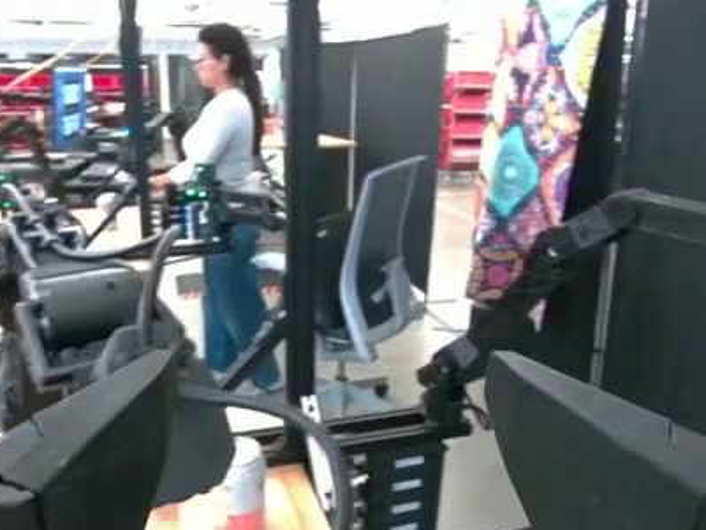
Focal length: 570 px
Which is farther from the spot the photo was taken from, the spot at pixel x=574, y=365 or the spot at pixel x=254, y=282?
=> The spot at pixel x=574, y=365
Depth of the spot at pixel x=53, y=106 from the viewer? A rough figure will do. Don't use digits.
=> Nine feet
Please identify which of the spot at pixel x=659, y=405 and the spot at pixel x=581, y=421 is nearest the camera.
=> The spot at pixel x=581, y=421
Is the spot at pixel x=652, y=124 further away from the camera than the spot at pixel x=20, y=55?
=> No
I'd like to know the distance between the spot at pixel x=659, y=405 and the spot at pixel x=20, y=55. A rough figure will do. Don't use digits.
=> Seventeen feet
